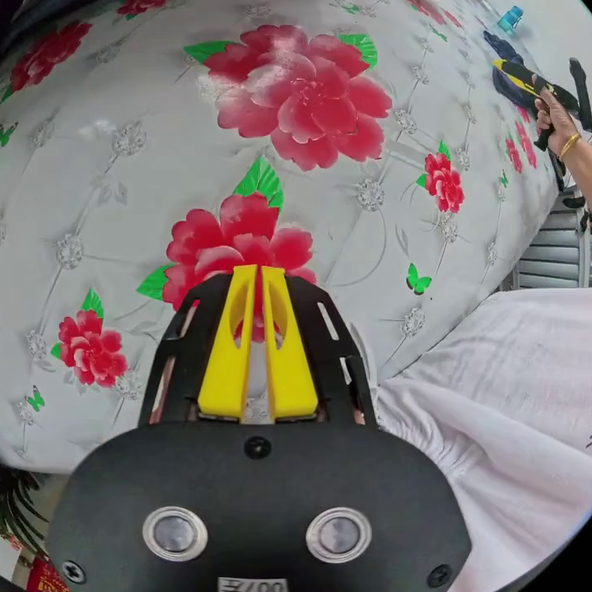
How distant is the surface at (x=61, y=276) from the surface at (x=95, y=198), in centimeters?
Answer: 9 centimeters
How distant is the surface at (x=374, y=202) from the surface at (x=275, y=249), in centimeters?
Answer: 12 centimeters
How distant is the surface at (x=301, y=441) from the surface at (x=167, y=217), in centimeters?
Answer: 19 centimeters
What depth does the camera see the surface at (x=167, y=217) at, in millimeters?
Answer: 172 millimeters
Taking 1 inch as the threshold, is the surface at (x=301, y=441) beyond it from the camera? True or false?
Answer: True
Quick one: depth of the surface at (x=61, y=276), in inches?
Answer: 6 inches
